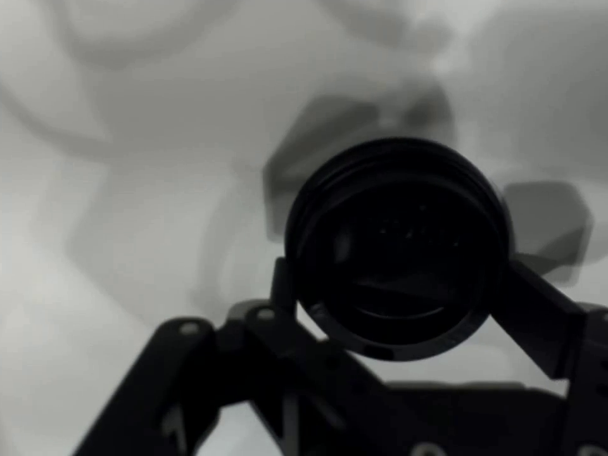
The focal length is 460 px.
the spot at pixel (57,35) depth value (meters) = 0.146
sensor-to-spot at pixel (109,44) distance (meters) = 0.145
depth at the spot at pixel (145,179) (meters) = 0.162
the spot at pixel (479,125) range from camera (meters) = 0.146
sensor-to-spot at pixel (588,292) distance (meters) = 0.167
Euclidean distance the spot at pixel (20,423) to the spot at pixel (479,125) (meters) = 0.231
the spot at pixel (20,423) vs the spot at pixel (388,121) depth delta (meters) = 0.066
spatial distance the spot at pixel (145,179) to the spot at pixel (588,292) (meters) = 0.163
